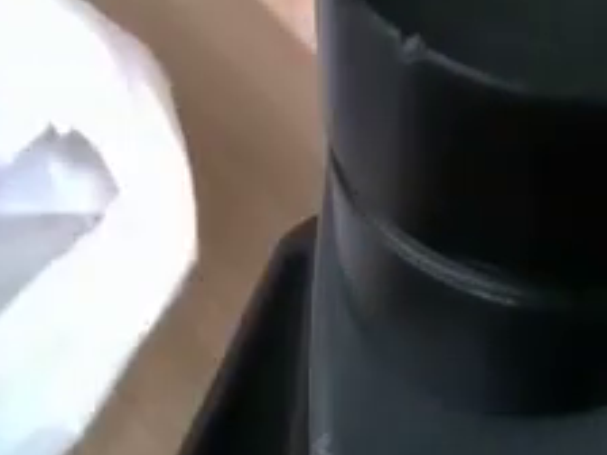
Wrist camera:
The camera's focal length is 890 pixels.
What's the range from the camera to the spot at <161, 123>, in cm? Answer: 42.6 centimetres from the camera.
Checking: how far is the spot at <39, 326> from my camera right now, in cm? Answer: Maybe 34.2 centimetres.
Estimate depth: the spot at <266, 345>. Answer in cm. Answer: Depth: 10.0 centimetres.
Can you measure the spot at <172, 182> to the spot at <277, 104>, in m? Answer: Estimated: 0.123 metres.
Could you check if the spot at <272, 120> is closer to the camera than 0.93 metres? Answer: yes
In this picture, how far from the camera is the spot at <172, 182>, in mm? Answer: That's 414 millimetres.
